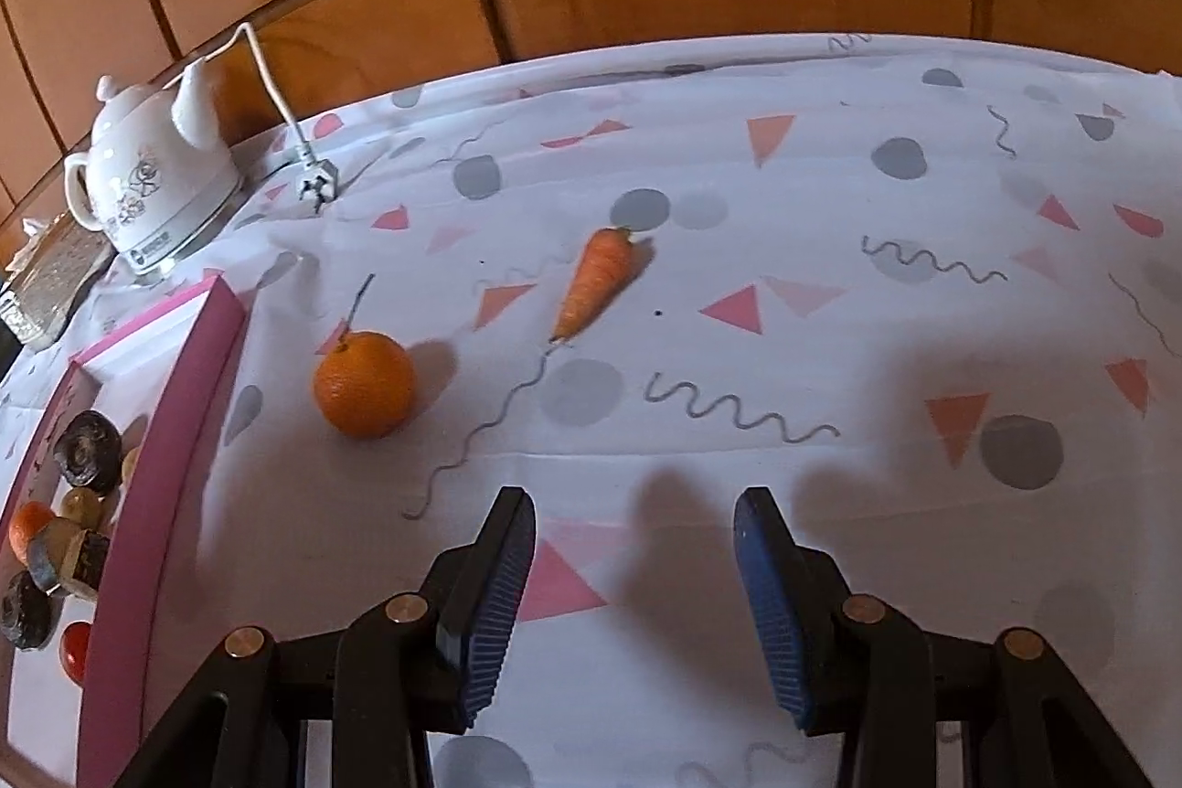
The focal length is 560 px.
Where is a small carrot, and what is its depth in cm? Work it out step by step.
Position in the image: (607, 262)
Edge pixels: (580, 331), (620, 227)
Size in the image = √((620 - 580)² + (331 - 227)²) = 111 px
Real size ≈ 4.9 cm
Depth = focal length · real size / size in the image = 560 · 4.9 / 111 = 24.7 cm
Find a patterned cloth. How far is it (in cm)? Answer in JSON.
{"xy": [1028, 336], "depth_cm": 18.3}
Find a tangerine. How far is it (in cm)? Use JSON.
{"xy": [363, 387], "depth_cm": 18.8}
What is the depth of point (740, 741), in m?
0.113
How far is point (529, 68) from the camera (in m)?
0.388
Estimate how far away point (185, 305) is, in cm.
26.8
